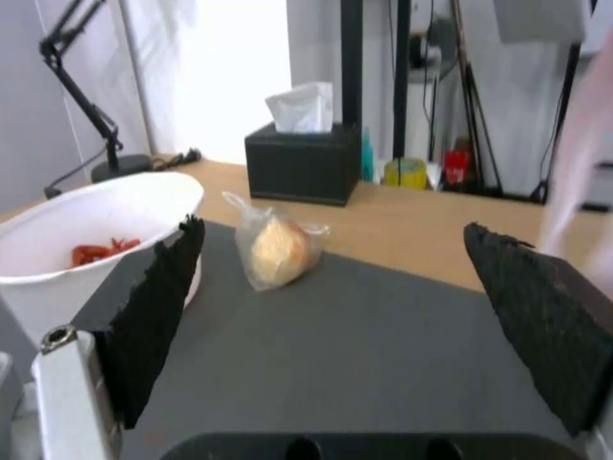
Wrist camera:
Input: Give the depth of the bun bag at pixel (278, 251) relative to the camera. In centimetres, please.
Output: 39.4 centimetres.
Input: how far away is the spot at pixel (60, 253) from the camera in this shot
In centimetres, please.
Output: 41.6 centimetres.
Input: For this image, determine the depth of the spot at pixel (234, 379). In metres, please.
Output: 0.313 metres.
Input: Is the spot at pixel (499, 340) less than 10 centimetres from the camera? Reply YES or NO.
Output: NO.
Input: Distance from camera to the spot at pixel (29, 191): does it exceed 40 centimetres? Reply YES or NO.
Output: YES.
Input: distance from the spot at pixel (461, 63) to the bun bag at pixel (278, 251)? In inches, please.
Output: 92.2 inches.
